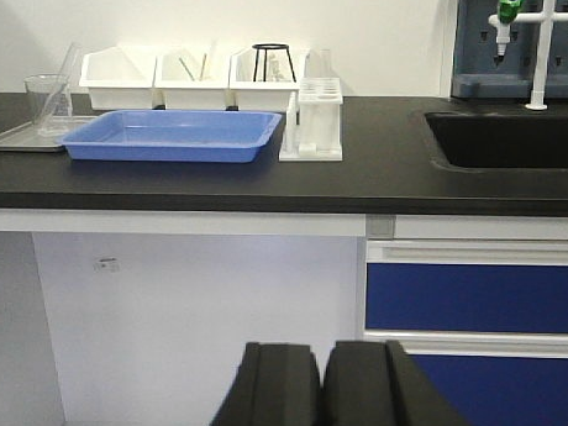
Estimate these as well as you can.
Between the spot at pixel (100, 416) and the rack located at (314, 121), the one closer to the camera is the rack located at (314, 121).
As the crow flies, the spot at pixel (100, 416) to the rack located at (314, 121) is 35 inches.
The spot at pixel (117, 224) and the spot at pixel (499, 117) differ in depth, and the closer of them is the spot at pixel (117, 224).
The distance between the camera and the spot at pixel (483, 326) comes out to 34 inches.
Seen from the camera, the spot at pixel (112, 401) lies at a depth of 55 inches.
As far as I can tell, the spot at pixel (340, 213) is 32 inches from the camera.
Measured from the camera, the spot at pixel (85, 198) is 33 inches away.
